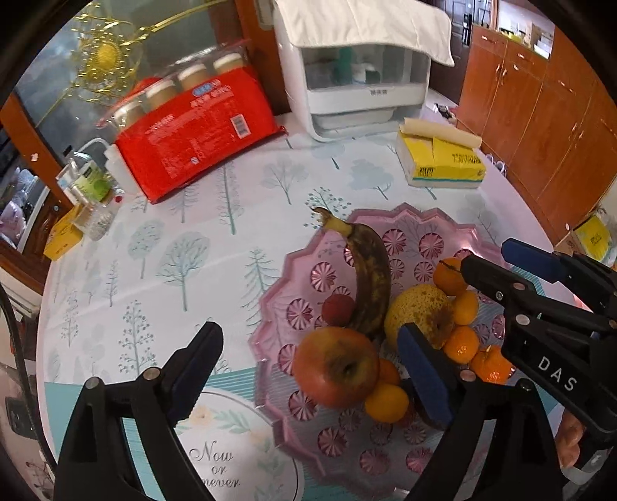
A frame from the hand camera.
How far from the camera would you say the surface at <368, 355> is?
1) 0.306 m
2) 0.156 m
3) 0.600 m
2
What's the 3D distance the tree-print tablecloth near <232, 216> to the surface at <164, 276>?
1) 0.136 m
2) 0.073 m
1
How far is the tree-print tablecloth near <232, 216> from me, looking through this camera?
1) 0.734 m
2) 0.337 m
2
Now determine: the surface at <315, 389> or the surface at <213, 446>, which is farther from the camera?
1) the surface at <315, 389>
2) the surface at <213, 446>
2
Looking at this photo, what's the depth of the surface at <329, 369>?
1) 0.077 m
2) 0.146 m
2
